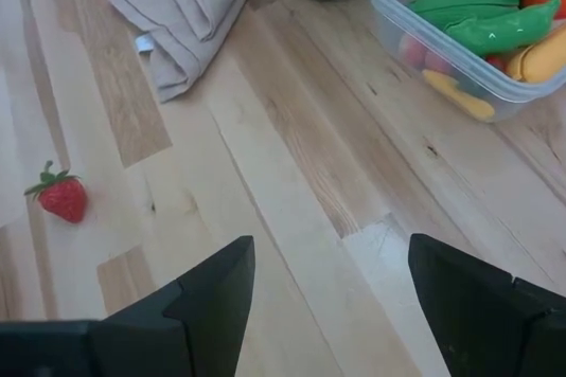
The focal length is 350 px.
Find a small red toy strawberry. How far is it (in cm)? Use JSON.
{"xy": [59, 193], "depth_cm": 26.7}
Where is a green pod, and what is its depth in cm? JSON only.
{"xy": [497, 34], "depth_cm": 26.1}
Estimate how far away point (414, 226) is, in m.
0.257
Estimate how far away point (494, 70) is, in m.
0.224
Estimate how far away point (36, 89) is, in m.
0.350
